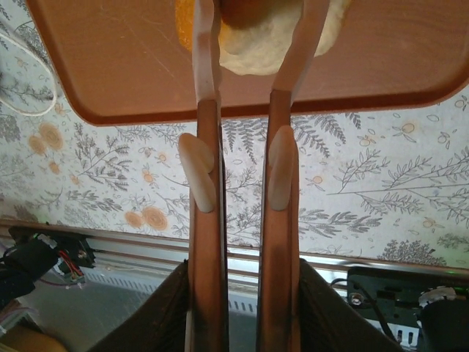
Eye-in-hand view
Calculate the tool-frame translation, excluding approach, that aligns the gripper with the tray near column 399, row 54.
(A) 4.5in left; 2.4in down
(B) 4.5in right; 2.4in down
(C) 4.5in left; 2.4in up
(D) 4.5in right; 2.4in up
(D) 4.5in right; 2.4in up
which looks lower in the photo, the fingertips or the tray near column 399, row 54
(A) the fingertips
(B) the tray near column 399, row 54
(A) the fingertips
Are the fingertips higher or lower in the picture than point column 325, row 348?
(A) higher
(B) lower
(A) higher
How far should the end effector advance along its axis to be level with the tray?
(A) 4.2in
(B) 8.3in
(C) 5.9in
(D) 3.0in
(C) 5.9in
